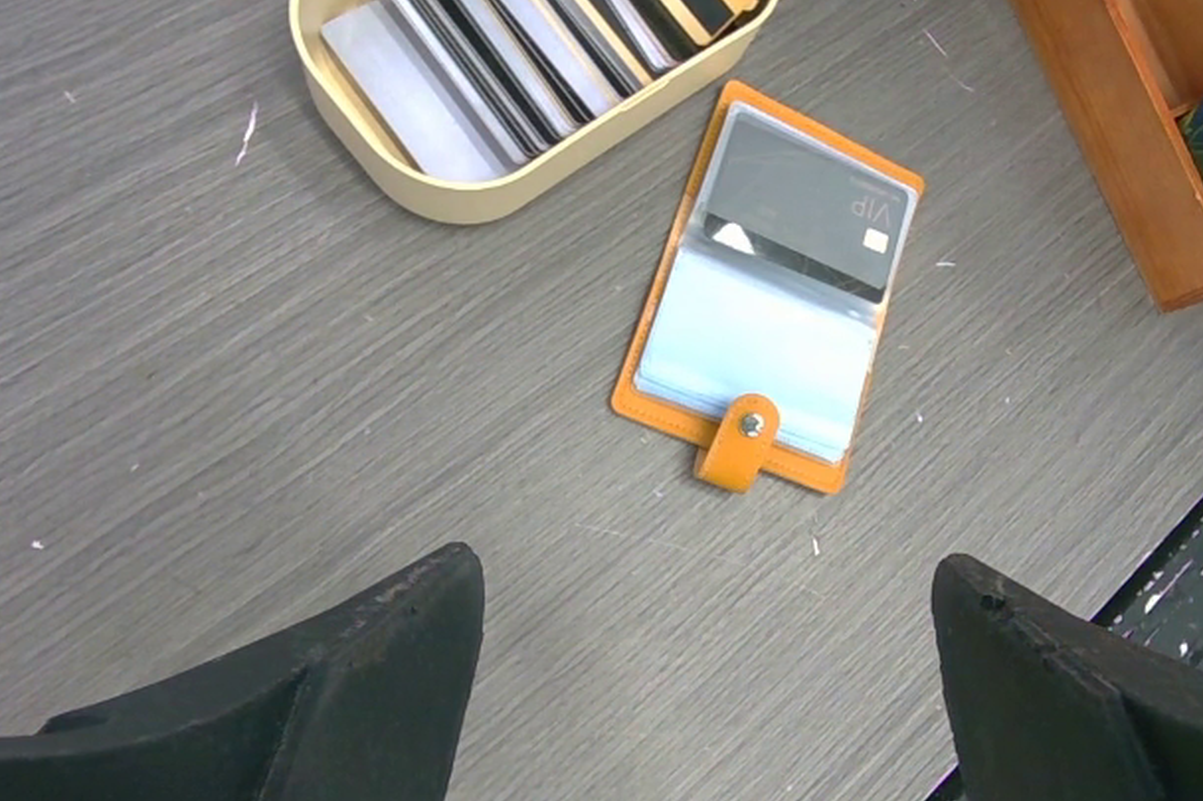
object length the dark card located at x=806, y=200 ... 9 centimetres
